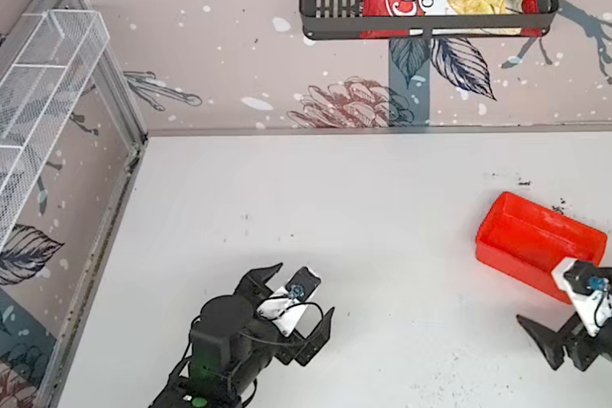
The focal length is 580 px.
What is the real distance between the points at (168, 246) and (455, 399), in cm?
57.6
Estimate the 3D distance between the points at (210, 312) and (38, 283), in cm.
46.9
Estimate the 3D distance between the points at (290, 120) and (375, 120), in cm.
18.4
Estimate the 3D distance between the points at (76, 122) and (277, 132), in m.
0.384
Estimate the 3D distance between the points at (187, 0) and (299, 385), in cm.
69.4
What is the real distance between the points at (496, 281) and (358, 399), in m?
0.304
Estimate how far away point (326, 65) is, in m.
1.168
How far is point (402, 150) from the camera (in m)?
1.260
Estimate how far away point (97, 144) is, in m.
1.134
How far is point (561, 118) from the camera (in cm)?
126.8
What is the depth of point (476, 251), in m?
1.024
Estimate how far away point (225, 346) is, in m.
0.632
